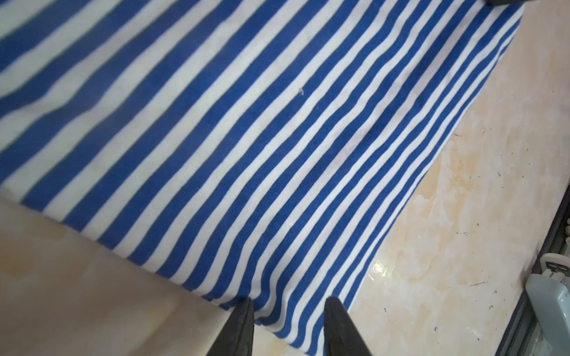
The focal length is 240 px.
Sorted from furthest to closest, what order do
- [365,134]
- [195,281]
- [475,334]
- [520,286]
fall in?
[520,286] > [475,334] > [365,134] > [195,281]

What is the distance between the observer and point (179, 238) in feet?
0.281

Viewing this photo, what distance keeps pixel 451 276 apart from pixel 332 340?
0.544 feet

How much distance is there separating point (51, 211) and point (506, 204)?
1.054 feet

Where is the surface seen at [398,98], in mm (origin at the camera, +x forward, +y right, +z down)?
(123, 59, -38)

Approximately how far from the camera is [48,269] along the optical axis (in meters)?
0.078

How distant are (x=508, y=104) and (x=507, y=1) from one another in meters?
0.123

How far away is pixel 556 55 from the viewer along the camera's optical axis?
255 millimetres

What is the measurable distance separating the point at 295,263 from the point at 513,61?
0.260m

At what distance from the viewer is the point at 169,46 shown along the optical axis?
71mm

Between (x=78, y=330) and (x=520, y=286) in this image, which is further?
(x=520, y=286)

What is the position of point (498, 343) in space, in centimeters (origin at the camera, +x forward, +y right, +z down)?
(24.2, 21.9, 15.9)

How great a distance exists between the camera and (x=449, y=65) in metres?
0.134

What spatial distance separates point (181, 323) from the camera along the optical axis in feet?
0.322

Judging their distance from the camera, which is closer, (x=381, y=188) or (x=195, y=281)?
(x=195, y=281)

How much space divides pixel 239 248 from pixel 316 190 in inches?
1.63

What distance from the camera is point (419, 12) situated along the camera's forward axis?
11.8 centimetres

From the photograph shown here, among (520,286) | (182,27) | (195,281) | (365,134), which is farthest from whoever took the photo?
(520,286)

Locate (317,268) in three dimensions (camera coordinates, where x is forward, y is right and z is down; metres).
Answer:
(0.118, 0.016, 0.042)

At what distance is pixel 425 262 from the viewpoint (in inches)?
6.82

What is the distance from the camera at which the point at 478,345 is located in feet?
0.727

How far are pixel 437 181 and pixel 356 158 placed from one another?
0.093 m

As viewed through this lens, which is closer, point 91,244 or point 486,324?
point 91,244
